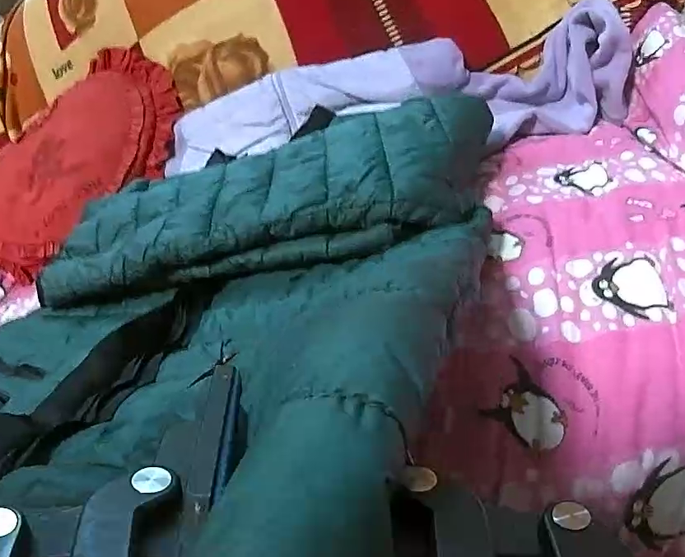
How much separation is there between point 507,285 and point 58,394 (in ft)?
1.003

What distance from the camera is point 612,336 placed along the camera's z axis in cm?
26.9

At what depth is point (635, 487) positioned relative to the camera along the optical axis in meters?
0.210

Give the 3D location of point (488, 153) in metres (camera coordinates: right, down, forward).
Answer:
(0.152, -0.125, 0.496)

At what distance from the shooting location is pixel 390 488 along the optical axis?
0.085m

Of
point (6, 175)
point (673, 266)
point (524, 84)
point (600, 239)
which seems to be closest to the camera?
point (673, 266)

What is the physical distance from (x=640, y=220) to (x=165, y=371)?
353 mm

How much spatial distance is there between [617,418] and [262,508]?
23.3 centimetres

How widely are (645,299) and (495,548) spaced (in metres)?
0.260

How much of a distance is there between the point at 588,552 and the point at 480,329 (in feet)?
0.830

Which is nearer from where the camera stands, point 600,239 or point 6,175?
point 600,239

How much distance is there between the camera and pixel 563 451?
24.1cm

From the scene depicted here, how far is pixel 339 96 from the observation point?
0.614 meters

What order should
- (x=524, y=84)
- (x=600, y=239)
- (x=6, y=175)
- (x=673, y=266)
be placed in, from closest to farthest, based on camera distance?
(x=673, y=266)
(x=600, y=239)
(x=524, y=84)
(x=6, y=175)

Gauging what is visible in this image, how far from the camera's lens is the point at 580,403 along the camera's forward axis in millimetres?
252

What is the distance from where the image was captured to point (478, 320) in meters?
0.320

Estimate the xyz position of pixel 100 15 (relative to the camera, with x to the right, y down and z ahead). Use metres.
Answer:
(-0.427, -0.477, 0.754)

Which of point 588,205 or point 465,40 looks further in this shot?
point 465,40

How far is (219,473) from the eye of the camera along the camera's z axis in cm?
8.4

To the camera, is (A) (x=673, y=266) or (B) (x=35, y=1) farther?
(B) (x=35, y=1)

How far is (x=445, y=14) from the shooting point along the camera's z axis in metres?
0.590

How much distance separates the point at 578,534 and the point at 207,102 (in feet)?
2.484

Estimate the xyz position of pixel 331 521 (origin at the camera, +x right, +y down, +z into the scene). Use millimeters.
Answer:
(-1, 37, 72)
